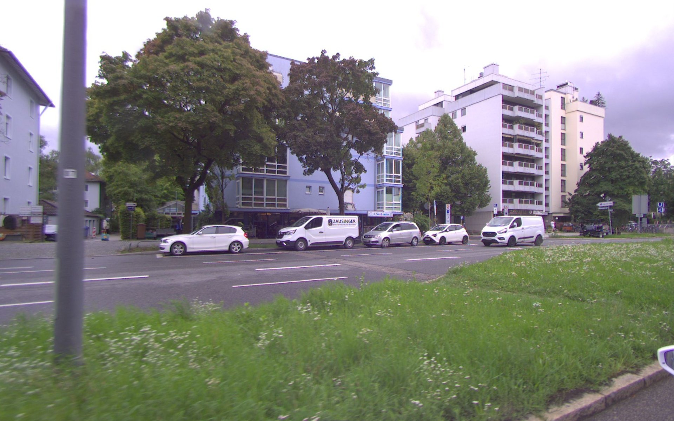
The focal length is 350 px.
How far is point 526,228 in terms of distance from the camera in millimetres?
22892

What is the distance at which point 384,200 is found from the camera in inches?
1388

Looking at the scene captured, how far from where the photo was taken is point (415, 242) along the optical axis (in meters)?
22.8

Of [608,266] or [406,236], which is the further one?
[406,236]

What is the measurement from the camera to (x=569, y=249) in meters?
12.1

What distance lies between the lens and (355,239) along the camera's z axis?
20882mm

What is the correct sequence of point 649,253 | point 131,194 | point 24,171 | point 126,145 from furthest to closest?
point 131,194
point 24,171
point 126,145
point 649,253

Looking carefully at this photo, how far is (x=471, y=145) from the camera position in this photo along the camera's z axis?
57.4 m

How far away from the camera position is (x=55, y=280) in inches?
320

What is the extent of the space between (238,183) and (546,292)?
25149 mm

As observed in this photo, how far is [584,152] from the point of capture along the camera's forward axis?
5860cm

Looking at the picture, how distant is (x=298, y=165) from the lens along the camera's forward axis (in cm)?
3227

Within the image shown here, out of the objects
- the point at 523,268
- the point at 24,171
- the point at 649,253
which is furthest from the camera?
the point at 24,171

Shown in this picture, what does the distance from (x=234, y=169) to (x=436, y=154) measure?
31.7 m

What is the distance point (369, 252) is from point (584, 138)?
68.1m

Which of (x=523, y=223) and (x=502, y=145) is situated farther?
(x=502, y=145)

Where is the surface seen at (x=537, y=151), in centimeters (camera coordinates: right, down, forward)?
(3288, -978, 5744)

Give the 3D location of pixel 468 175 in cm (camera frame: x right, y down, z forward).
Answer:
(1854, -512, 4976)

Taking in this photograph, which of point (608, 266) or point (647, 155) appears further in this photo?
point (647, 155)

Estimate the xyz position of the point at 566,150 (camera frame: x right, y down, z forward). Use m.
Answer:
(42.47, -11.22, 64.62)

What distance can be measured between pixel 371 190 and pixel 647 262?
90.2 feet

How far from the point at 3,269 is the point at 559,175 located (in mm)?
75141

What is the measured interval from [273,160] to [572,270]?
977 inches
